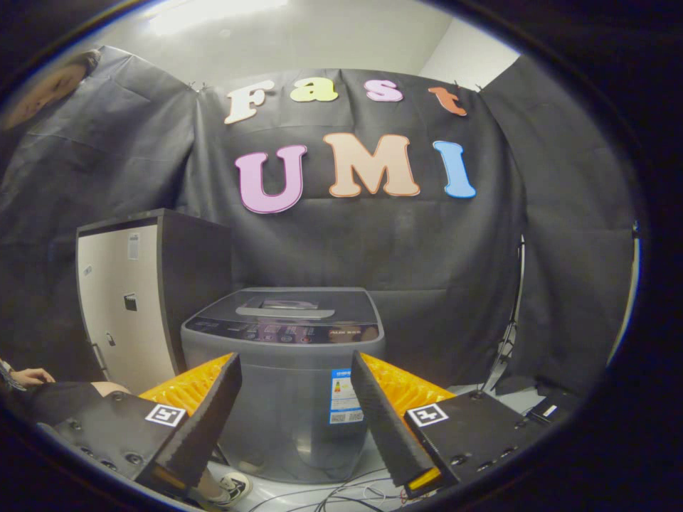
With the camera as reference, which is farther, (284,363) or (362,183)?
(362,183)

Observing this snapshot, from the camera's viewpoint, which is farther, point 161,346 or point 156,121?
point 156,121

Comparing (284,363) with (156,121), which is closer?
(284,363)

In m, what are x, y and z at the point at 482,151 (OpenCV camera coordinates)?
(0.642, -0.519, 0.782)

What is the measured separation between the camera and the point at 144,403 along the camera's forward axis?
47 millimetres

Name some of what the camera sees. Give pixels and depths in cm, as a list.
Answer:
- washing machine [284, 384]: 32.8 cm
- cabinet [127, 299]: 31.5 cm

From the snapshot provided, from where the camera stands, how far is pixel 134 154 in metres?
0.559

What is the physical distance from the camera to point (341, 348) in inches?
13.19

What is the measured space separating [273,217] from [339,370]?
0.668 meters

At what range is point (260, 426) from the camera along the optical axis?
0.332 m

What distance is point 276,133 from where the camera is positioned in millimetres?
795

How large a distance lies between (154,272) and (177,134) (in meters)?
0.884

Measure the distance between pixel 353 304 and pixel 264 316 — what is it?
0.653 ft

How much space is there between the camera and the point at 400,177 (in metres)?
0.773

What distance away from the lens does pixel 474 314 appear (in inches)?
32.10

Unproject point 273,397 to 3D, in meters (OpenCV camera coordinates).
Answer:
(-0.110, 0.290, 0.329)

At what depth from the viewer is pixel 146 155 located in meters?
0.613

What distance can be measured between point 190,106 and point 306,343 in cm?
133.4
